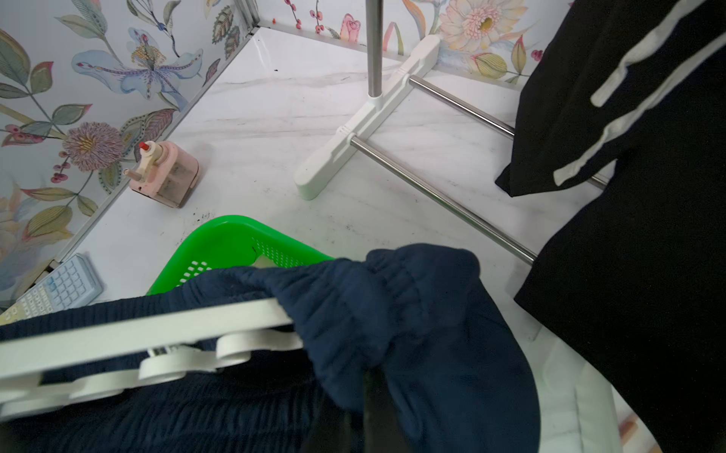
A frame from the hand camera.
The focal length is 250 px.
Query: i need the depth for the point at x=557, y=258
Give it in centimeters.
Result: 29.6 cm
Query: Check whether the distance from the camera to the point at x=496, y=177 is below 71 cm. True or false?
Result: True
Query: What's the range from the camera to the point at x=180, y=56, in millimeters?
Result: 547 mm
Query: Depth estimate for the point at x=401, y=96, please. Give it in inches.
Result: 18.4 in
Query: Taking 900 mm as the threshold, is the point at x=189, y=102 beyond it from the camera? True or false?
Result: False
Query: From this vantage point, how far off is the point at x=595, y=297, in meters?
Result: 0.256 m
